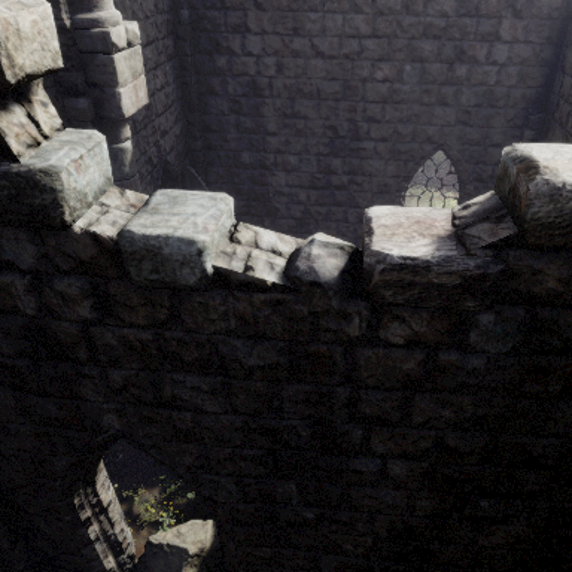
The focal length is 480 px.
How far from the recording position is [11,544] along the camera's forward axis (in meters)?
6.39

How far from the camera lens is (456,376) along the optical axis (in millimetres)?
3920

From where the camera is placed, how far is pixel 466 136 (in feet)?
38.2

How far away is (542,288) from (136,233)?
9.75 ft

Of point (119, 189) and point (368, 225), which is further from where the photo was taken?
point (119, 189)

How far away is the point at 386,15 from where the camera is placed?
10.4 meters

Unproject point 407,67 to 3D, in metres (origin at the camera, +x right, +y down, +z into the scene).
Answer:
(2.87, -5.14, 10.95)

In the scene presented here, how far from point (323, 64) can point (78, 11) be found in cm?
602

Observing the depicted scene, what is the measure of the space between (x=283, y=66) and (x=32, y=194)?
9329 mm

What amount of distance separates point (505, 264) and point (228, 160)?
10665 millimetres

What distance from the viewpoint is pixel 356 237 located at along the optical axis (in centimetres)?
1367

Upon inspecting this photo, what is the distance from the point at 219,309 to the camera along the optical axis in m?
3.85

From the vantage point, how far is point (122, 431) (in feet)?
16.0

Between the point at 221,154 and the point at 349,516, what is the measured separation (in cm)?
1005

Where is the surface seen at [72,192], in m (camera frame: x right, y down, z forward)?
(-1.57, -0.69, 3.56)

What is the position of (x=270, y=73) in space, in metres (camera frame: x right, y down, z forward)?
(-0.37, -5.18, 11.48)

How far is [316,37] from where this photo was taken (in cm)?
1089

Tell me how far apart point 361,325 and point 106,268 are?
205cm

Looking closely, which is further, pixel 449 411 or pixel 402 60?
pixel 402 60

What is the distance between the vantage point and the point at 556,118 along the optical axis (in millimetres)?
10298

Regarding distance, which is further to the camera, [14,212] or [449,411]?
[449,411]

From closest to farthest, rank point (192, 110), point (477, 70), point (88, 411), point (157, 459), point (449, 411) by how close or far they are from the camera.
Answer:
point (449, 411) < point (88, 411) < point (157, 459) < point (477, 70) < point (192, 110)

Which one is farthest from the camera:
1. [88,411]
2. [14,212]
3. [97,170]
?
[88,411]
